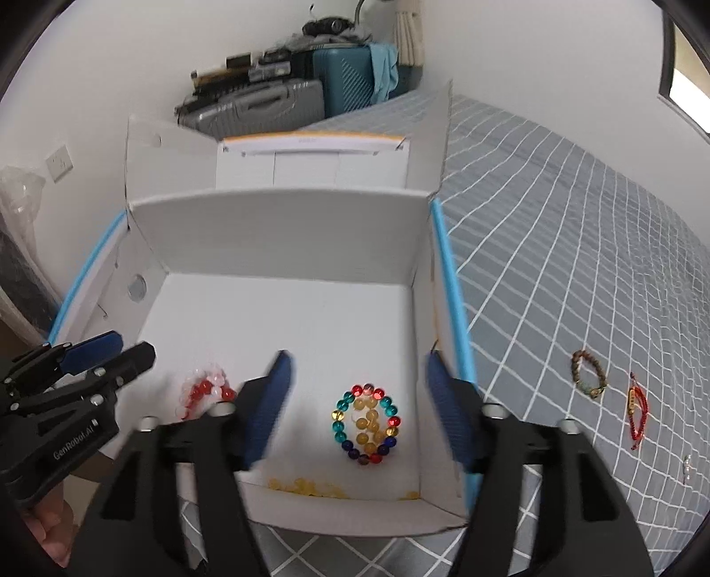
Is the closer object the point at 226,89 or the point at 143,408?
the point at 143,408

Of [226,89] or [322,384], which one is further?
[226,89]

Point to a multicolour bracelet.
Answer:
(366, 424)

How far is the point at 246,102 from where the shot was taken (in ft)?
1.901

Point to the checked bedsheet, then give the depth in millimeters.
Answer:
(577, 249), 392 millimeters

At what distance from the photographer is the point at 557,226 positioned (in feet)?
1.414

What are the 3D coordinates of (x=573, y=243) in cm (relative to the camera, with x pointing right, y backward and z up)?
(40.0, -40.2, 8.9)

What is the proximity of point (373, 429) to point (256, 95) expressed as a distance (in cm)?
84.5

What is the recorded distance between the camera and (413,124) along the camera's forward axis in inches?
28.70

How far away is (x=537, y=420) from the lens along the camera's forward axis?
206 mm

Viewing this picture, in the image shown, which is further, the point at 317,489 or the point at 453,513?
the point at 317,489

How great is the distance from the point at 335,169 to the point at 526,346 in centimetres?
38.2

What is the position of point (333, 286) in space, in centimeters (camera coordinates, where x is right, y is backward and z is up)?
(-3.3, -30.6, 0.4)

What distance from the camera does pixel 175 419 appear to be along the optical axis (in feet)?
0.661

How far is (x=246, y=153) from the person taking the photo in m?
0.411

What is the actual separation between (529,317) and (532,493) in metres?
0.204

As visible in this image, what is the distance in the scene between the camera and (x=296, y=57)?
2.169 feet

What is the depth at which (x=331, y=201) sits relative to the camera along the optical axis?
22.7cm

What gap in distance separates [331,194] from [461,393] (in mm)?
188
